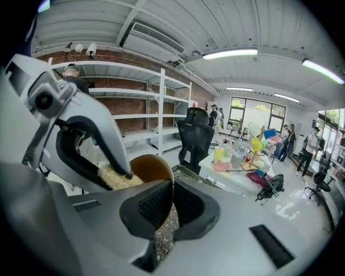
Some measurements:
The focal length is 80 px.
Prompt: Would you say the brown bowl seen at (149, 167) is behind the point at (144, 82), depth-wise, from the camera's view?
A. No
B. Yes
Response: A

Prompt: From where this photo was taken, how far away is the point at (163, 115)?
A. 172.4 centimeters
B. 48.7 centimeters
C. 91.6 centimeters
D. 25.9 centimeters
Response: A

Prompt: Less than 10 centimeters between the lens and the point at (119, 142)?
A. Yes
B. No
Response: A

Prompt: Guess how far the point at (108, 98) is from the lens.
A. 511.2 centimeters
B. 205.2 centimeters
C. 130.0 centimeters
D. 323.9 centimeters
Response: C

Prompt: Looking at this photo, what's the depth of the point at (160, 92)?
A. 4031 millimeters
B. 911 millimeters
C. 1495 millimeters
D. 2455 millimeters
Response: C

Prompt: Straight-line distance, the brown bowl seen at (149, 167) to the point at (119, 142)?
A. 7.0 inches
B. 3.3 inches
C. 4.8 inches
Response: B

